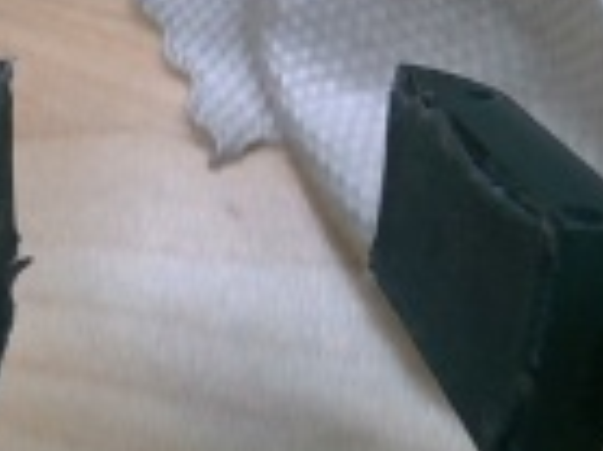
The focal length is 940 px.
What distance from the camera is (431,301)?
0.10 m

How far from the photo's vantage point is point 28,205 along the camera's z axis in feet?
0.51

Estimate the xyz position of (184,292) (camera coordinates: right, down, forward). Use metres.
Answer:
(-0.019, 0.010, 0.149)

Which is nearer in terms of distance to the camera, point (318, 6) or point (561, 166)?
point (561, 166)

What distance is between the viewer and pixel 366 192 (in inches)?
6.07

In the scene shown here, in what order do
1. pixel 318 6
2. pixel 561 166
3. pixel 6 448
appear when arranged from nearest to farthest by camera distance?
1. pixel 561 166
2. pixel 6 448
3. pixel 318 6

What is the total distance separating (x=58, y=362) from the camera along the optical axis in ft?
0.47

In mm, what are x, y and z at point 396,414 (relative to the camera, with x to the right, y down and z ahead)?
(13, 26, 143)

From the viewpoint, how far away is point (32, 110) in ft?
0.54

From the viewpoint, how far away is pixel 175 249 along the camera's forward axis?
0.500ft

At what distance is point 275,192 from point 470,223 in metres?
0.07

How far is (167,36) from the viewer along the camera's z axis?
0.17m

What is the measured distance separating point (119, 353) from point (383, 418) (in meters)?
0.04

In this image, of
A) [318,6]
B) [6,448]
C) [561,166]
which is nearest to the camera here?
[561,166]

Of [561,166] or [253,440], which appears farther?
[253,440]

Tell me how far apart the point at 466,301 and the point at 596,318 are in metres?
0.01

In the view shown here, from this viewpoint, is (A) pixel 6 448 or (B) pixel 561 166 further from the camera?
(A) pixel 6 448

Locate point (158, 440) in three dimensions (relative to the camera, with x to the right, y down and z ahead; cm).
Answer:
(-2.1, 3.1, 13.9)

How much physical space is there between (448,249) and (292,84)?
7.2 cm

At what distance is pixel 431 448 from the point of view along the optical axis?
141mm

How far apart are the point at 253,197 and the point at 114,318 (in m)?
0.03

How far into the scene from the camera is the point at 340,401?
0.470 feet
